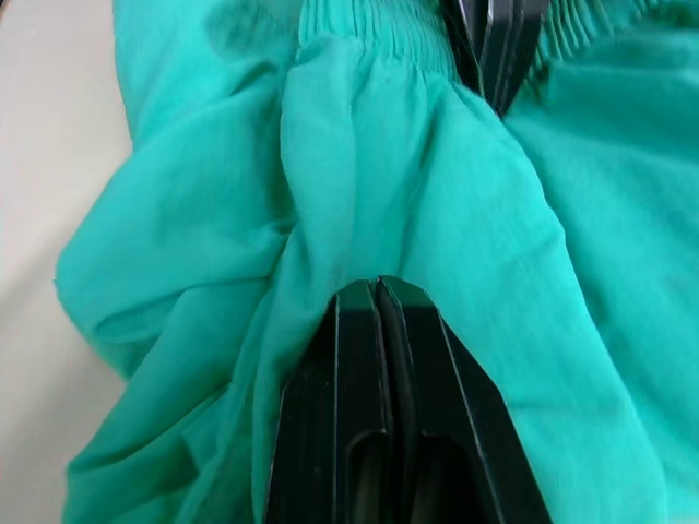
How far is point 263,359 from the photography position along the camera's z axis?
0.073m

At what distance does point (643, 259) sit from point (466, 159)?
4.7cm

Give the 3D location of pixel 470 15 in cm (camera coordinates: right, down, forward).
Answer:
(3.6, -6.9, 11.7)

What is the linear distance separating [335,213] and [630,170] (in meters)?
0.078

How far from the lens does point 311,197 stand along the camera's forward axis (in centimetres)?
8.6

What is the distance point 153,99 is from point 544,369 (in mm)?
112

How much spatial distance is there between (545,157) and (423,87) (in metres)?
0.038

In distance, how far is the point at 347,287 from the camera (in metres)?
0.075

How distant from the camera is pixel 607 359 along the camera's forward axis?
0.276 ft

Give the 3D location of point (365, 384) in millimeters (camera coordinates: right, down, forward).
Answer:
(3, 18, 61)

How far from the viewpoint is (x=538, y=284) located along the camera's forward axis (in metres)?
0.090

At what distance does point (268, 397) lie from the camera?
0.232ft

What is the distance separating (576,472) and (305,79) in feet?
0.321

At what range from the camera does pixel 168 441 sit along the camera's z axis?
7.8 centimetres

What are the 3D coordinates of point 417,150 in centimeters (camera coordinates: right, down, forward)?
(1.9, -2.8, 10.7)

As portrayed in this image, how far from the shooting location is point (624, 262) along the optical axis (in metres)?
0.097

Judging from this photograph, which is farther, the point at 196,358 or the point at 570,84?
the point at 570,84

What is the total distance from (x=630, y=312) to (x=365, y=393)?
0.069 m

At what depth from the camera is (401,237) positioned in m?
0.102

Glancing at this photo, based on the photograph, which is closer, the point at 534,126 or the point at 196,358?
the point at 196,358
